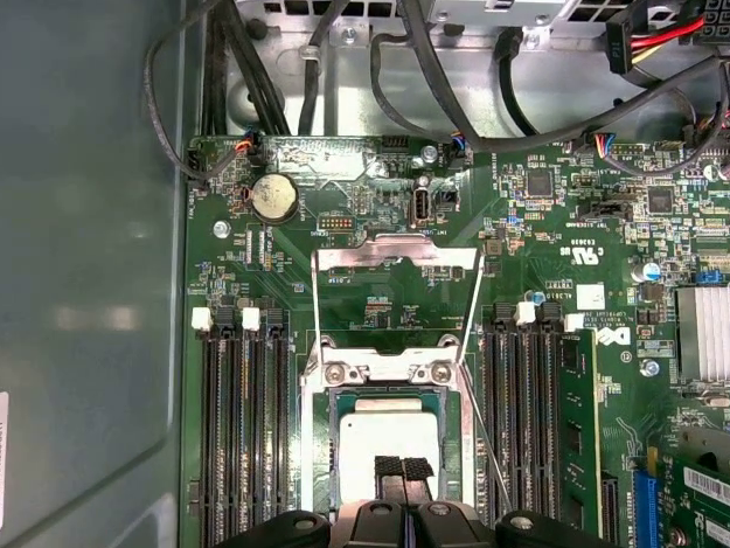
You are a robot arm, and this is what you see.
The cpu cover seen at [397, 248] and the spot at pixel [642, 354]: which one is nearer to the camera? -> cpu cover seen at [397, 248]
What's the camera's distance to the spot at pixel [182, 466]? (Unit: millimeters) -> 198
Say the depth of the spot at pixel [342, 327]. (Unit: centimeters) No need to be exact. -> 21
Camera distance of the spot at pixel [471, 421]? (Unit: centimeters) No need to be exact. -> 20
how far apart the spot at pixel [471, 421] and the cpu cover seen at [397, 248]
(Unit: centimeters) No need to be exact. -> 9
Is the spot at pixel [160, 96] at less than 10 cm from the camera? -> no
